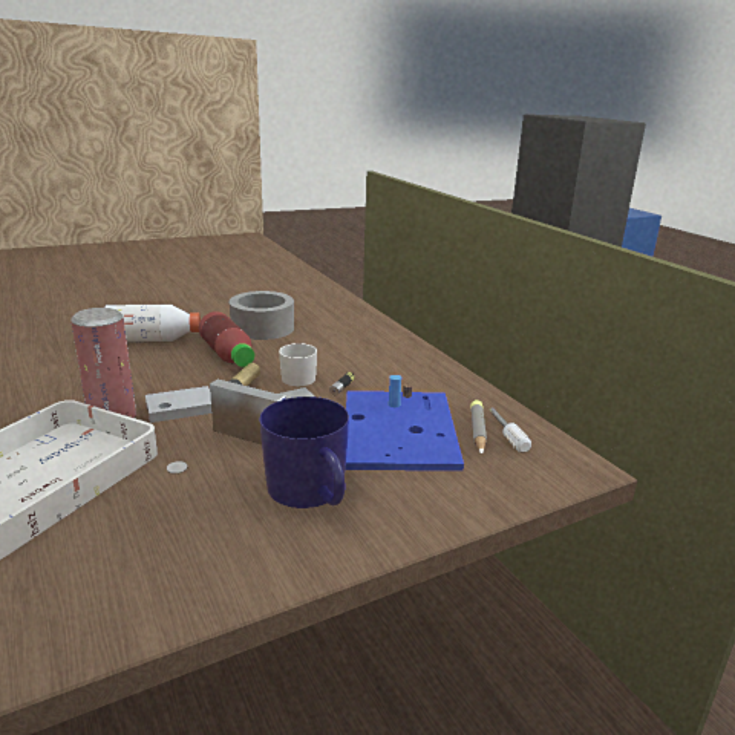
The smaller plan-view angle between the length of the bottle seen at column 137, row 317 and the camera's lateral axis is 8 degrees.
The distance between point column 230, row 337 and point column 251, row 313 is 105 mm.
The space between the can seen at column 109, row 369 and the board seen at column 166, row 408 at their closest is 13 mm.
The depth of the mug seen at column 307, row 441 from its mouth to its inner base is 74 mm.
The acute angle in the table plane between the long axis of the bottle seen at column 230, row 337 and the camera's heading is 31 degrees.
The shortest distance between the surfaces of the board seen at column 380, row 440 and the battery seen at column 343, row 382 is 10 mm.
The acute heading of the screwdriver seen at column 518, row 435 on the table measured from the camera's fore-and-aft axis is 15 degrees.
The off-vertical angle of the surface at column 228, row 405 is 0 degrees.
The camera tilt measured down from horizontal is 24 degrees.
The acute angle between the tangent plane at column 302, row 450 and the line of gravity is 2 degrees.
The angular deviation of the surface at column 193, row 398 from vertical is 88 degrees.
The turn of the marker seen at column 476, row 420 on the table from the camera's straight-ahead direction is 5 degrees.
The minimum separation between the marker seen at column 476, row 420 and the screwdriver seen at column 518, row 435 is 8 mm.
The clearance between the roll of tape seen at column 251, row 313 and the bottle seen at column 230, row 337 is 16 mm.
